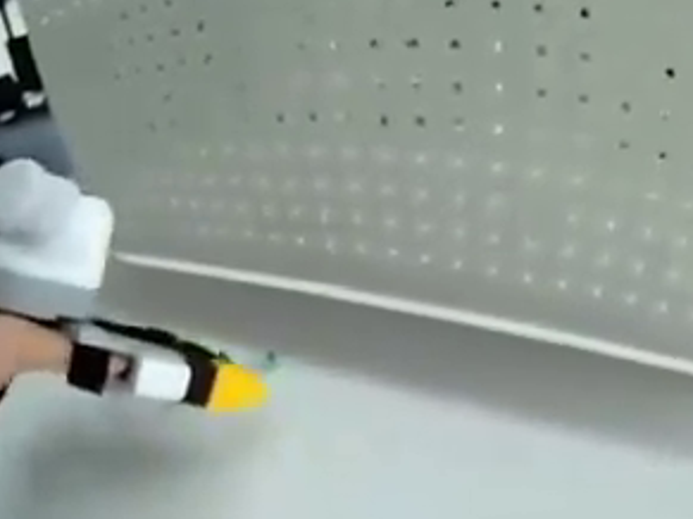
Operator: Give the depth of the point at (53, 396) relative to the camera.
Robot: 34.2 centimeters.
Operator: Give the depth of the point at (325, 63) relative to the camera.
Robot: 32.0 centimeters.
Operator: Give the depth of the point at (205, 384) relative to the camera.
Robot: 26.3 centimeters.
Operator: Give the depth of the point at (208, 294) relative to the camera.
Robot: 44.4 centimeters.
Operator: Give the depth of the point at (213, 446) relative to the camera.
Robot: 29.2 centimeters.
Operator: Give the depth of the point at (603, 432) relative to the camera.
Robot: 27.6 centimeters.
